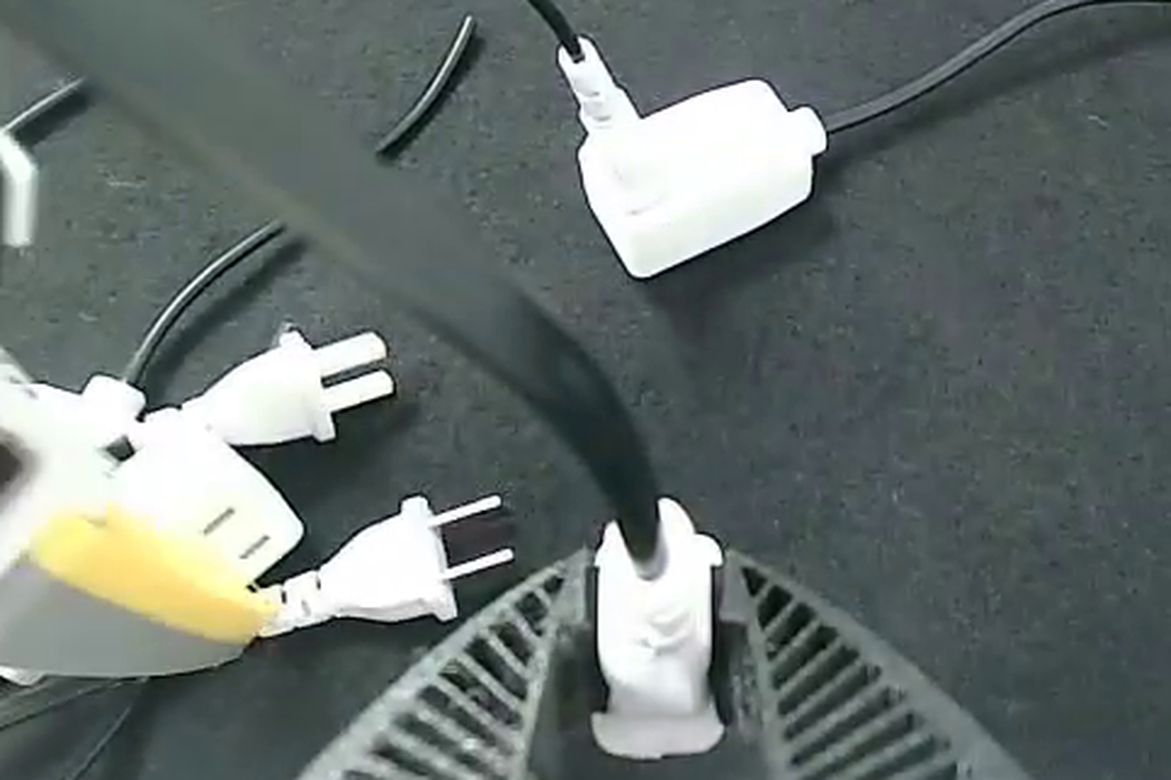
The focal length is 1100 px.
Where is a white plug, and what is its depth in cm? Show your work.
Pixel: (654, 620)
Endpoints: (598, 630), (710, 630)
Apparent size = 710 - 598 = 112 px
Physical size ~ 1.3 cm
Depth = focal length * physical size / apparent size = 1100 * 1.3 / 112 = 12.8 cm
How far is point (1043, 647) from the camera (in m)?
0.21
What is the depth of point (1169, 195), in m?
0.25
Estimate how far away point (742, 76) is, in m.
0.28
